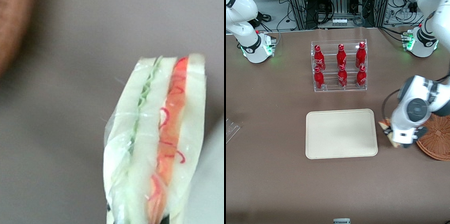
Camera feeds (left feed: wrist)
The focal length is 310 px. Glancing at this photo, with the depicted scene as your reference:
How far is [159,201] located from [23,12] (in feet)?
0.62

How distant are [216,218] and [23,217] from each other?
21.8cm

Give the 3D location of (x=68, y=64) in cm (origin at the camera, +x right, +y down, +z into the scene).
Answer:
(-4.1, -4.6, 31.0)

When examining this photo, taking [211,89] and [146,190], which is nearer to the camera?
[146,190]

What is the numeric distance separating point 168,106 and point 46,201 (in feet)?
0.80

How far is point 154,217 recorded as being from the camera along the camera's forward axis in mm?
127

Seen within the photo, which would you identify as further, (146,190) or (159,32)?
(159,32)

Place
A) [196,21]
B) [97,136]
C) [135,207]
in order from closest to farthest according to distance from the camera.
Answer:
1. [135,207]
2. [196,21]
3. [97,136]

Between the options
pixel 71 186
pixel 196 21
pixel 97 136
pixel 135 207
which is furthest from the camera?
pixel 71 186

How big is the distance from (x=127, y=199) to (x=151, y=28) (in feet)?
0.63

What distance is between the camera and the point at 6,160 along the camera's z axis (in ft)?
1.17

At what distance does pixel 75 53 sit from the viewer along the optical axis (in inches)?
12.05

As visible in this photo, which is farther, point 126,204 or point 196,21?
point 196,21

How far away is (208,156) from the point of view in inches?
11.48

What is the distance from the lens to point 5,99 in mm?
338

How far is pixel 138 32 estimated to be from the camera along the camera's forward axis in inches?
11.24

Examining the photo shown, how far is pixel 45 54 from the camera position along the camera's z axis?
0.31m

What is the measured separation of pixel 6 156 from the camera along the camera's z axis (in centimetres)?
35.5

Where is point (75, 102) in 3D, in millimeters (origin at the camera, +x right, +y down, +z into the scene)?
(-35, -9, 318)

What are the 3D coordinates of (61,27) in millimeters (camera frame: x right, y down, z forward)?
(-46, -79, 303)

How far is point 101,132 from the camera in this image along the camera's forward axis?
1.045 ft

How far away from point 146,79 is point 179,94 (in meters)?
0.02

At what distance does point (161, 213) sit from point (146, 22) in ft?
0.65
